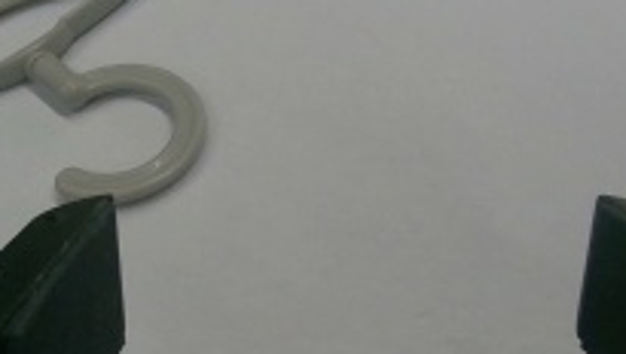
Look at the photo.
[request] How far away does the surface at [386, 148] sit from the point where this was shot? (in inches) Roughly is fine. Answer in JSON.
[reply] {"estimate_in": 9}
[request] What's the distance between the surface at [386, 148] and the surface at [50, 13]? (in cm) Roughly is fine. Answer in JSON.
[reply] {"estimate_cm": 16}
